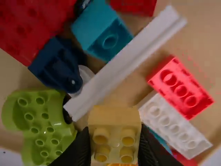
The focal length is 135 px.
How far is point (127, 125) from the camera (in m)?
0.080
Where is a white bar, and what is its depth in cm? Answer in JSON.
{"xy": [128, 62], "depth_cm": 9.3}
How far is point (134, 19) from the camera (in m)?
0.110
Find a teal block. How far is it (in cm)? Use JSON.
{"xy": [104, 34], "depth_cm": 9.4}
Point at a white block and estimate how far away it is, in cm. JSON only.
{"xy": [172, 124], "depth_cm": 13.7}
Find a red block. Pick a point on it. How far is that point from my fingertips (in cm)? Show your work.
Where the fingertips would meet: at (114, 133), depth ≈ 9.5 cm
Red block: at (179, 88), depth ≈ 12.5 cm
Ahead = object depth - fingertip depth = 12.5 - 9.5 = 3.0 cm
Right of the fingertips ≈ 6.1 cm
Down from the fingertips ≈ -3.1 cm
Distance = √(ahead² + right² + down²) = √(3.0² + 6.1² + (-3.1)²) = 7.5 cm
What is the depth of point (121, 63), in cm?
9.3
